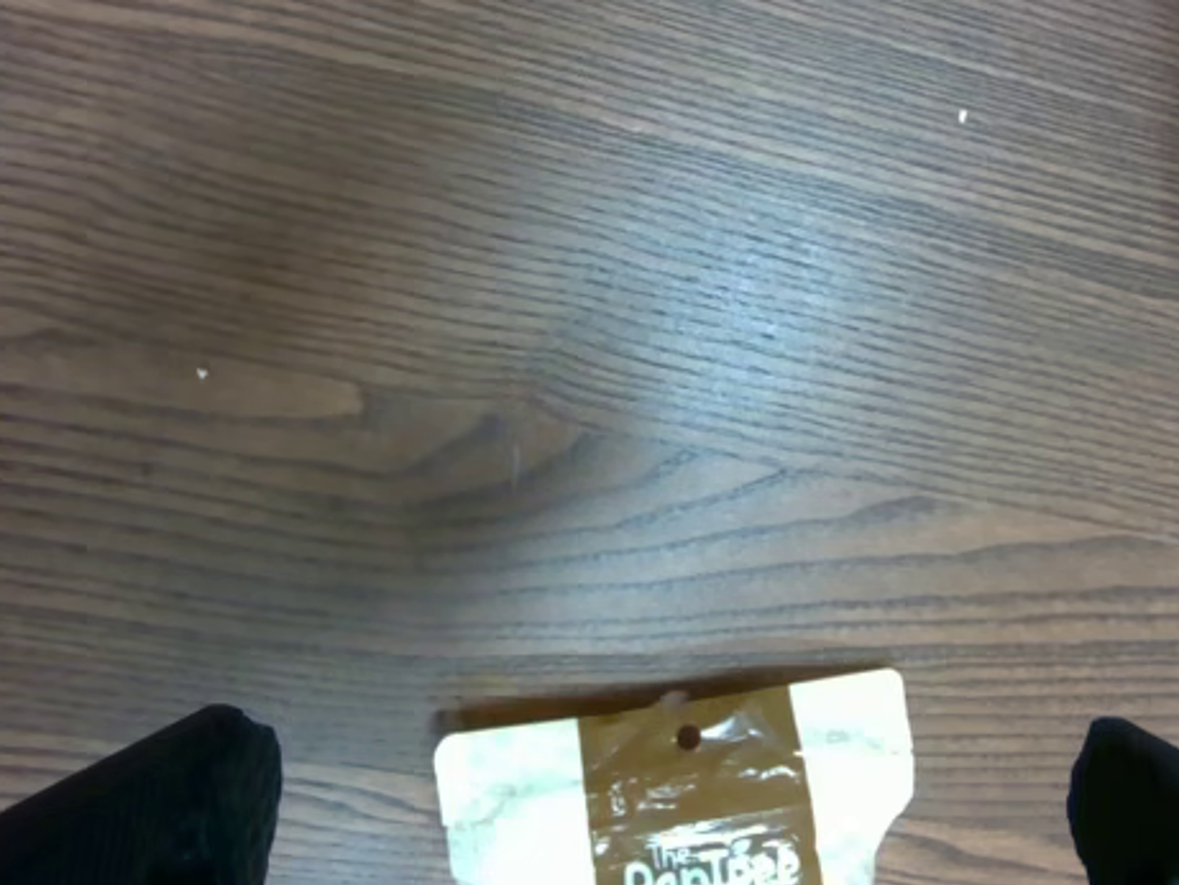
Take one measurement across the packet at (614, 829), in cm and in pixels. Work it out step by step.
Real size ~ 15.8 cm
Opposite edges: (452, 852), (910, 789)
Size in the image = sqrt((910 - 452)**2 + (852 - 789)**2) = 462 px
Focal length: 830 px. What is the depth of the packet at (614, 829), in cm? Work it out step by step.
Distance from the camera = focal length * real size / size in the image = 830 * 15.8 / 462 = 28.4 cm
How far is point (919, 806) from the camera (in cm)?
30.6
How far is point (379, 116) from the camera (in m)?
0.23
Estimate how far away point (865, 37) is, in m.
0.25
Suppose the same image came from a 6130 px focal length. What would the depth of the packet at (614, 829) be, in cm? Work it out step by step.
Distance from the camera = focal length * real size / size in the image = 6130 * 15.8 / 462 = 209.6 cm
